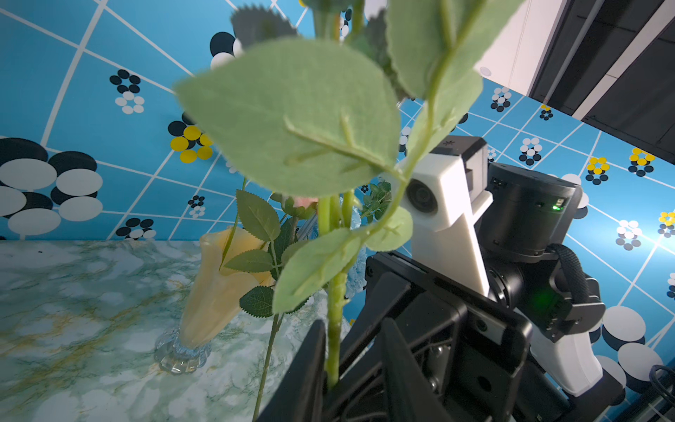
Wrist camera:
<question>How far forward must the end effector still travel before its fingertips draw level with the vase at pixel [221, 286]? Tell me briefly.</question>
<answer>Around 19.9 centimetres forward.</answer>
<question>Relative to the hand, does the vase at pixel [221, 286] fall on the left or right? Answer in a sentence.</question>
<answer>I'm going with left.</answer>
